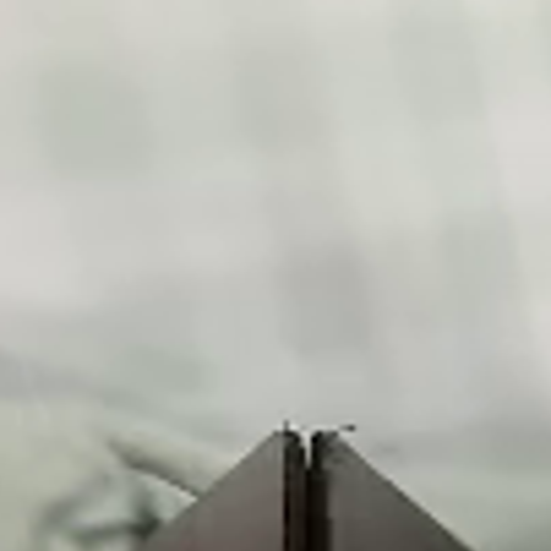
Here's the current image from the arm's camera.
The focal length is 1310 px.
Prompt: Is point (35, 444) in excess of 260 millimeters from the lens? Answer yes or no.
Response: yes

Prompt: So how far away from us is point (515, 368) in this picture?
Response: Its depth is about 531 millimeters.

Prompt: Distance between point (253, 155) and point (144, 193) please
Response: Around 45 millimeters.

